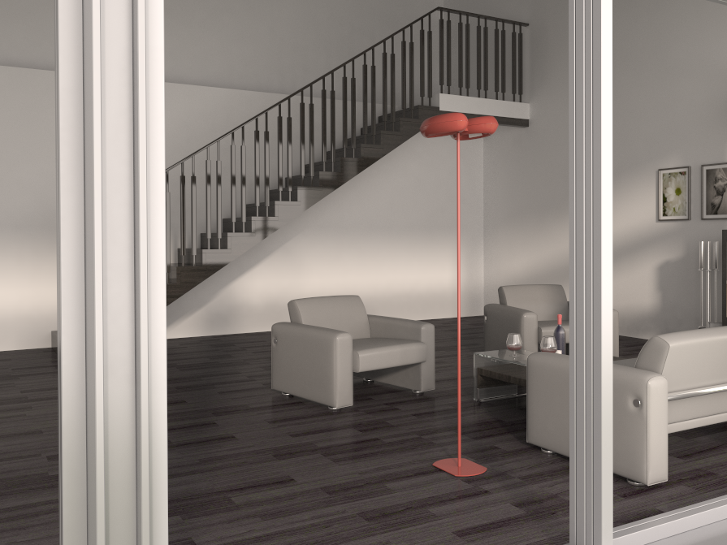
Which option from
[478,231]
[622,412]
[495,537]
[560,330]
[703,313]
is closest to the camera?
[495,537]

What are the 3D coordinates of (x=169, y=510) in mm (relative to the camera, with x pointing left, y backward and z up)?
(845, -3188, -1035)

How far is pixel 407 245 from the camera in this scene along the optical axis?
33.1 feet

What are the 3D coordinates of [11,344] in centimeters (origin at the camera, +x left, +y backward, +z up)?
(372, -770, -76)

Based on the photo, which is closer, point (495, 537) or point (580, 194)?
point (580, 194)

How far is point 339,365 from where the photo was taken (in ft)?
16.0

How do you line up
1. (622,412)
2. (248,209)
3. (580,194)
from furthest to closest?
1. (248,209)
2. (622,412)
3. (580,194)

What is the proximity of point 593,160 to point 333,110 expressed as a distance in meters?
6.13

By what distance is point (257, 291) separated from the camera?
9.02 meters

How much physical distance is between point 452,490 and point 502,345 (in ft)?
10.6

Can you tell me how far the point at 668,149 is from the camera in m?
7.86

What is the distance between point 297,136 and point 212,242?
1.91 meters

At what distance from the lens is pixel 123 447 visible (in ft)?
5.64

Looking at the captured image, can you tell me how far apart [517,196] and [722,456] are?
6487 mm

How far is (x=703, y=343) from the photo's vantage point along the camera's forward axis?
3.51 meters

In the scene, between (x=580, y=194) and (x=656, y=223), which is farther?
(x=656, y=223)

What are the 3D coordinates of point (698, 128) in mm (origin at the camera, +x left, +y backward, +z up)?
(-3548, -7520, 1520)

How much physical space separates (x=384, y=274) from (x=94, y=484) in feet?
27.3

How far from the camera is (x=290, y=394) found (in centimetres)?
532

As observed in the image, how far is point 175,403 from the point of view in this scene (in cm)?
522

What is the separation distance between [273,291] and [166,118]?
8.10 feet

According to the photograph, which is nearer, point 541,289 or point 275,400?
point 275,400

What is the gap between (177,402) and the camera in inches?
206
